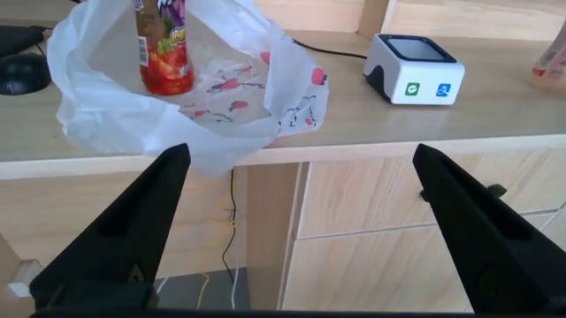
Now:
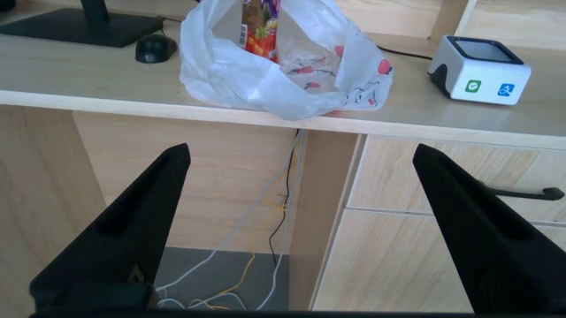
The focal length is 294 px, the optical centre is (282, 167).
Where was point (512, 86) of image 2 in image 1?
[449, 85]
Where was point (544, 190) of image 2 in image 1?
[488, 188]
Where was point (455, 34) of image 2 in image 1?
[383, 28]
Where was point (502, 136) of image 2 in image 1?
[449, 143]
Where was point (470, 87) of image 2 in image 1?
[410, 91]
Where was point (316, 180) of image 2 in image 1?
[261, 198]
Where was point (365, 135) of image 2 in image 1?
[307, 162]
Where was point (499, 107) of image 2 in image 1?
[438, 108]
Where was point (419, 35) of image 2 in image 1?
[347, 30]
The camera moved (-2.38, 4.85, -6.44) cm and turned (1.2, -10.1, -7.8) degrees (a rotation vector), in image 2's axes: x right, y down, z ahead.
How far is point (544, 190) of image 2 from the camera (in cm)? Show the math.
Match in image 1: (488, 188)
Lens distortion: small
Without the rotation = (488, 188) rotated by (-1.2, 10.1, 7.8) degrees = (571, 234)
Parallax in y = 234 - 190 = 44 px
Pixels from centre = 234 - 167 = 67 px
Depth = (focal length * move down - pixels from centre * move ahead) / parallax = (294 * 4.85 - 67 * (-6.44)) / 44 = (1425.9 - (-431.48)) / 44 = 1857.38 / 44 = 42.2 cm
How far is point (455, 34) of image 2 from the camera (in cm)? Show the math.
Match in image 1: (383, 28)
Lens distortion: small
Without the rotation = (383, 28) rotated by (-1.2, 10.1, 7.8) degrees = (464, 43)
Parallax in x = 464 - 455 = 9 px, too small to triangulate
Estimated depth: about 64.7 cm
